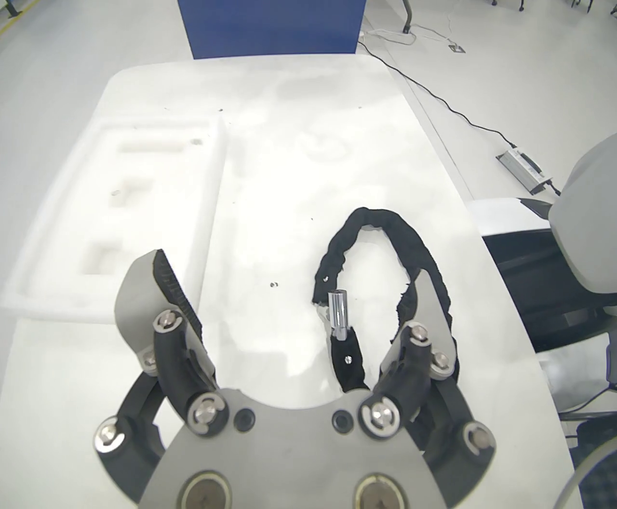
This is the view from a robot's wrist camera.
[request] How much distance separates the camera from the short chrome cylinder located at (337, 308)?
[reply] 22.1 cm
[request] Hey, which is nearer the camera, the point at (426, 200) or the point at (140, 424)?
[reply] the point at (140, 424)
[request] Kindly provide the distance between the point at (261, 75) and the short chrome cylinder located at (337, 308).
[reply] 49.5 cm
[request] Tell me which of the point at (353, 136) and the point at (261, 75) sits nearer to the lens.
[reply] the point at (353, 136)
